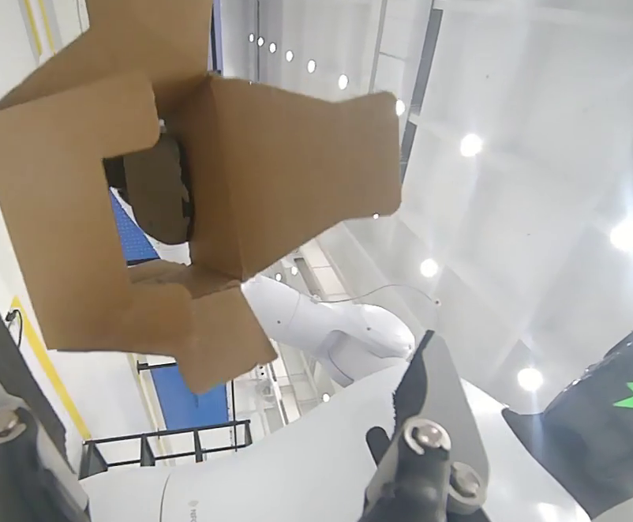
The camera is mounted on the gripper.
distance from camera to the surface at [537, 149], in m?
The depth is 4.05 meters.
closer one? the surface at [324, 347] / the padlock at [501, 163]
This photo doesn't show any padlock.
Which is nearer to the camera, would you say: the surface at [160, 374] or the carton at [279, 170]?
Should be the carton at [279, 170].
